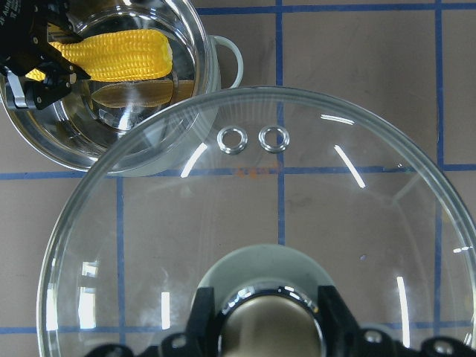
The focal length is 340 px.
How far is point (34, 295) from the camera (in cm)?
52.1
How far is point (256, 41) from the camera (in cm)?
50.6
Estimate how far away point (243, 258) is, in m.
0.16
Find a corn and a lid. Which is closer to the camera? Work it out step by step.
Corn: pixel (131, 55), depth ≈ 35.7 cm
Lid: pixel (316, 178), depth ≈ 48.5 cm
Depths: 35.7 < 48.5
Closer: corn
